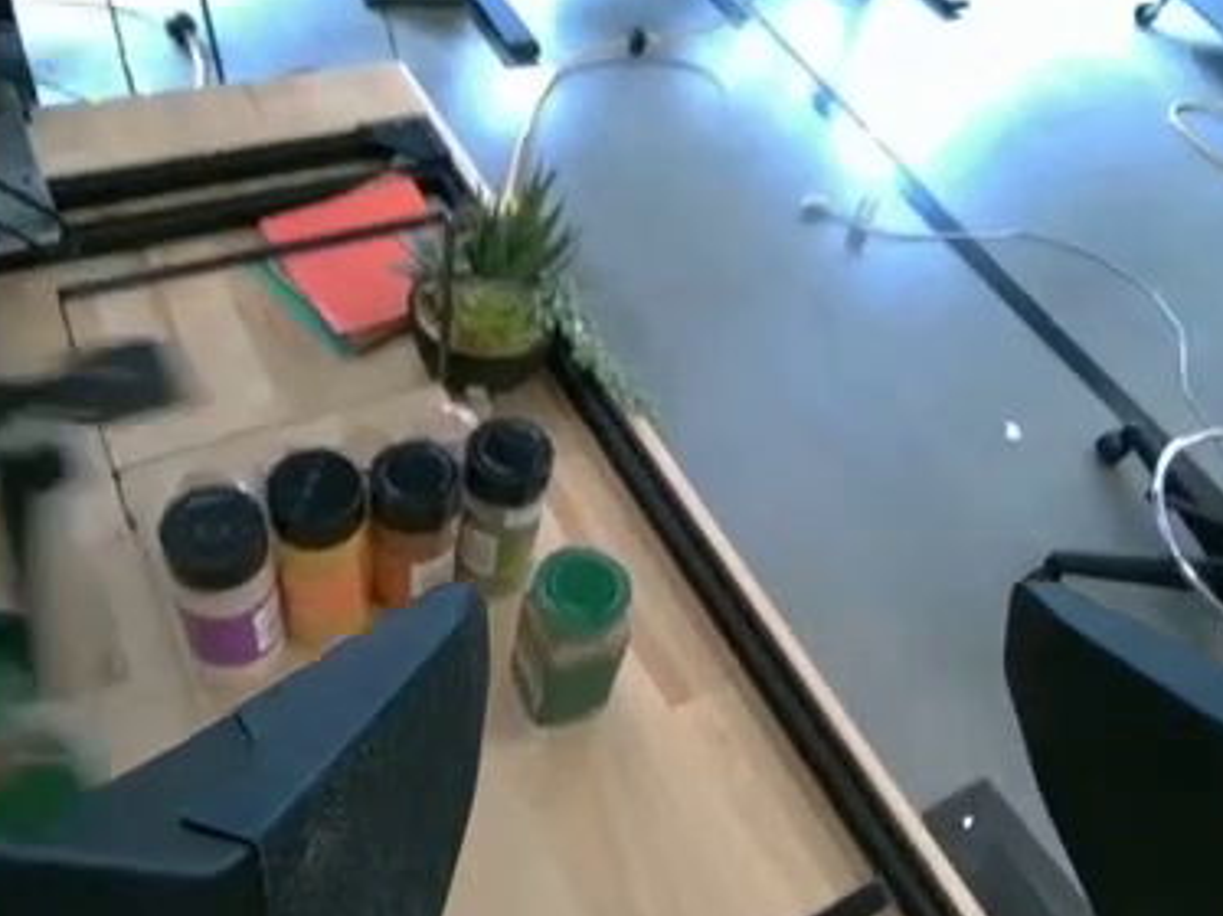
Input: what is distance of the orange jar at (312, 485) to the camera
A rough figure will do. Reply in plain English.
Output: Its depth is about 49 centimetres.
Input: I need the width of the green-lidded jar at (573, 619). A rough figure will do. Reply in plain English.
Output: Probably around 5 centimetres.
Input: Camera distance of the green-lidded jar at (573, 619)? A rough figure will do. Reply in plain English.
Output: Maybe 47 centimetres.
